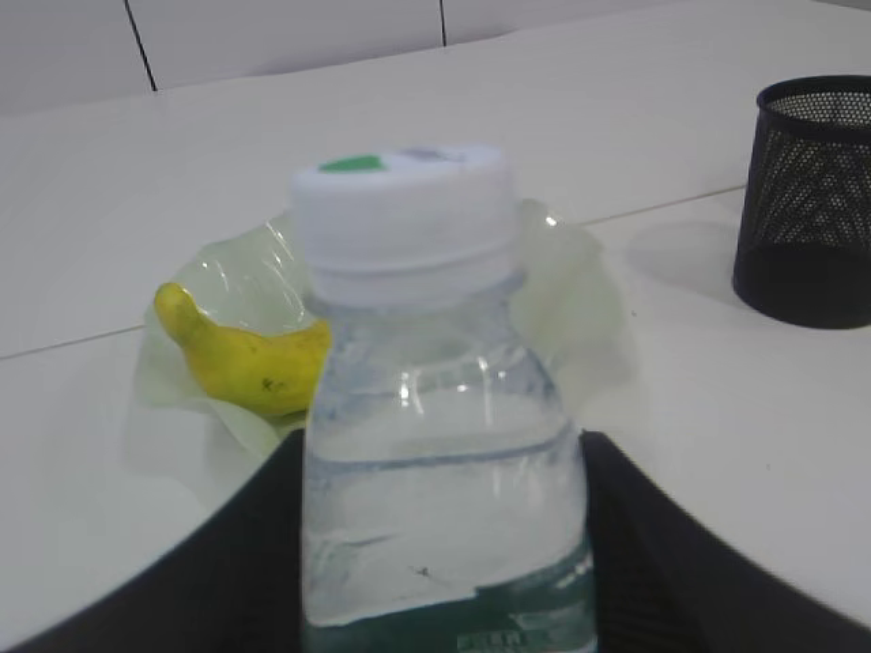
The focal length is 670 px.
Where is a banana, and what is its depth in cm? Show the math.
Position in the image: (264, 374)
Edge pixels: (170, 336), (319, 375)
Apparent span = sqrt((319 - 170)^2 + (375 - 336)^2) = 154 px
True span: about 6.7 cm
Depth = focal length * true span / apparent span = 670 * 6.7 / 154 = 29.1 cm
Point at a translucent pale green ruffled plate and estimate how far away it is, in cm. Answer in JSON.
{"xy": [247, 279], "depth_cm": 36.3}
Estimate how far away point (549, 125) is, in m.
0.636
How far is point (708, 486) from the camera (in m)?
0.266
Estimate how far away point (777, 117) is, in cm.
31.1
